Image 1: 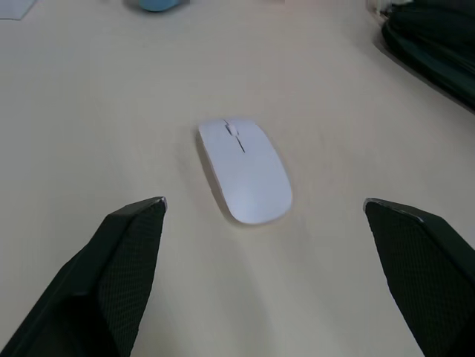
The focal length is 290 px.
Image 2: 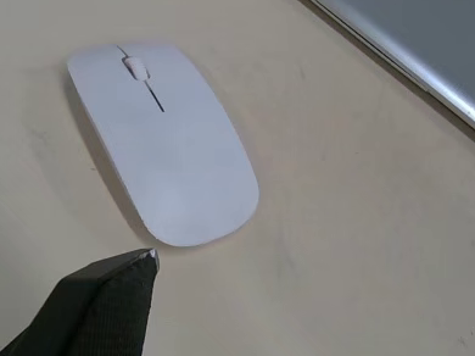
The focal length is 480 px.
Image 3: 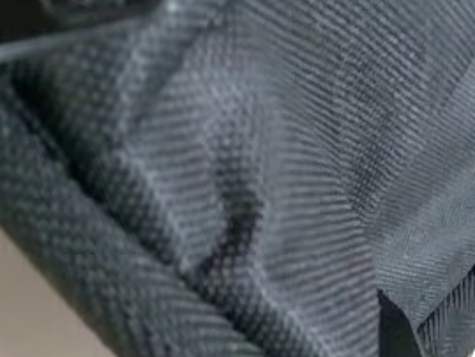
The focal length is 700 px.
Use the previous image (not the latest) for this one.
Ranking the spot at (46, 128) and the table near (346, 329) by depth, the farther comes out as the spot at (46, 128).
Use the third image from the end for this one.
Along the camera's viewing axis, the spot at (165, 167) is 9.4in out.
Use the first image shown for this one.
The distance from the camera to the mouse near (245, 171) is 9.5in.
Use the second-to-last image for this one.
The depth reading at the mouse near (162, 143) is 8.4in.
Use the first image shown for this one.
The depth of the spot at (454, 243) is 2.6in.
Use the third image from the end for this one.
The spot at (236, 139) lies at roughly 10.3in from the camera.
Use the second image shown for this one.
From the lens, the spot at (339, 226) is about 8.3in away.
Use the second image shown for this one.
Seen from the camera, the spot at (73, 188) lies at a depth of 7.8in.
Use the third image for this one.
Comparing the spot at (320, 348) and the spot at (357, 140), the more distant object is the spot at (357, 140).
